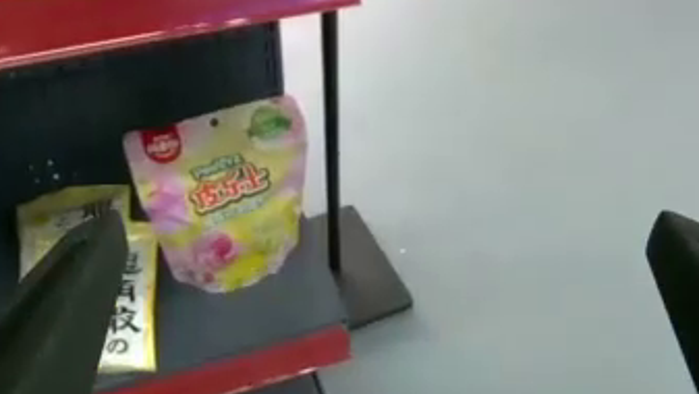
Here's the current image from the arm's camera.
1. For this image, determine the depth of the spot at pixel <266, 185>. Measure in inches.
27.1 in
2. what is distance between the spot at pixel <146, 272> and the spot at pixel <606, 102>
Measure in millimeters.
1487 mm
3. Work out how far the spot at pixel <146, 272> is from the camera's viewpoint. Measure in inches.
29.1 in
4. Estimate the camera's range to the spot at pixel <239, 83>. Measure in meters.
0.838 m
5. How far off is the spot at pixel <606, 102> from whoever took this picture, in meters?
1.870 m
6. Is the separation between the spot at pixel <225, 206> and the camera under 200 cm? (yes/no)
yes
